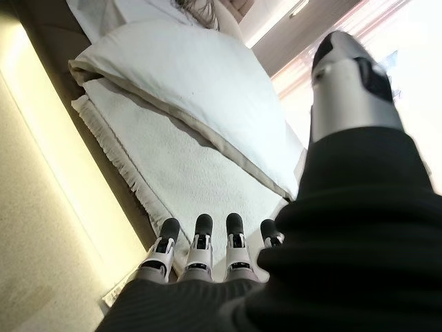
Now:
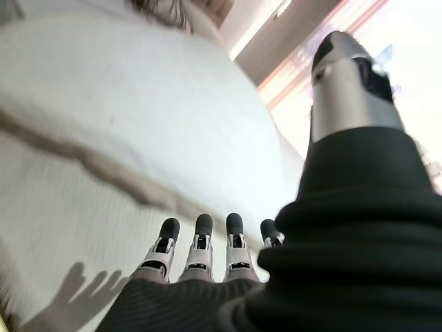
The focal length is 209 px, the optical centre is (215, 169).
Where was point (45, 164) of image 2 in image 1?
[151, 115]
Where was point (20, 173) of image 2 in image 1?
[138, 118]
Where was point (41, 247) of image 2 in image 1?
[154, 158]
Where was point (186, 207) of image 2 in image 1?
[229, 149]
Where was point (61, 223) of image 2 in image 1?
[162, 147]
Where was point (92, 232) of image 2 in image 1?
[179, 154]
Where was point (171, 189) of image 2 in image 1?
[222, 136]
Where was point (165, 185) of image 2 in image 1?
[219, 133]
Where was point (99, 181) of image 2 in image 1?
[181, 128]
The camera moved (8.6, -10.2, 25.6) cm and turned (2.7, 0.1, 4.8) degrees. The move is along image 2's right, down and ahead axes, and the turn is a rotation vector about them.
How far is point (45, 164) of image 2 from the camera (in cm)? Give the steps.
In image 1: (151, 115)
Lens distortion: small
Corrected for the turn = (151, 115) rotated by (-2.7, -0.1, -4.8) degrees = (147, 131)
Disparity in x = 147 − 45 = 102 px
Pixels from centre = 147 − 215 = -68 px
Depth = (focal length × move right − pixels from centre × move ahead) ÷ disparity = (209 × 8.6 − (-68) × 25.6) ÷ 102 = (1797.4 − (-1740.8)) ÷ 102 = 3538.2 ÷ 102 = 34.7 cm
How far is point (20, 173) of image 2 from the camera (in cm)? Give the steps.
In image 1: (138, 118)
Lens distortion: small
Corrected for the turn = (138, 118) rotated by (-2.7, -0.1, -4.8) degrees = (135, 135)
Disparity in x = 135 − 20 = 115 px
Pixels from centre = 135 − 215 = -80 px
Depth = (focal length × move right − pixels from centre × move ahead) ÷ disparity = (209 × 8.6 − (-80) × 25.6) ÷ 115 = (1797.4 − (-2048)) ÷ 115 = 3845.4 ÷ 115 = 33.4 cm
